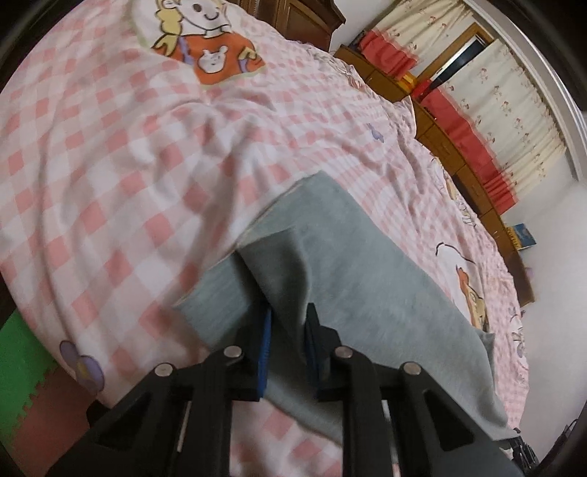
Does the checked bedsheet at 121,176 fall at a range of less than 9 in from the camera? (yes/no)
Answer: yes
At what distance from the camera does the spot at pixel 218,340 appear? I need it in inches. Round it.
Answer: 4 in
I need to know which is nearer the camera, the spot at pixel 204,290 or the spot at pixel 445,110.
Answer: the spot at pixel 204,290
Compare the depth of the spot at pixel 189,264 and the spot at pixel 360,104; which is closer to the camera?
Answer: the spot at pixel 189,264
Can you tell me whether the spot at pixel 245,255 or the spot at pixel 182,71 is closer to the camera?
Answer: the spot at pixel 245,255
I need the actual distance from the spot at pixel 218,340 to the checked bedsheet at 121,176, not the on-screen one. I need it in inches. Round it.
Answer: 5 in
